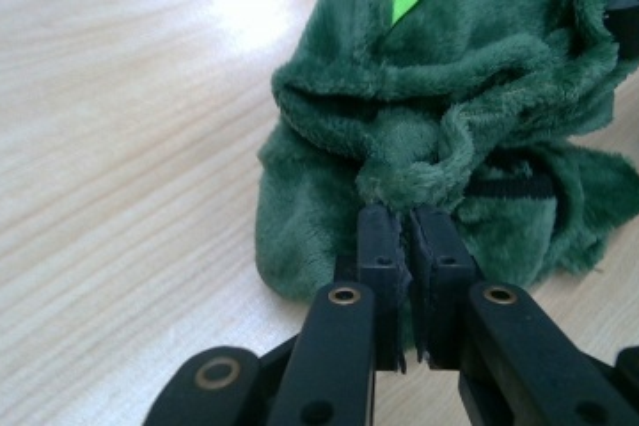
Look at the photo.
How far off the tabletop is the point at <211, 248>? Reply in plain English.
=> Its height is 0.000 m.
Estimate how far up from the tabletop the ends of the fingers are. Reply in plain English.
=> The tips are 0.055 m up.
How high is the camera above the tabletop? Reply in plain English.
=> The camera is at 0.158 m.
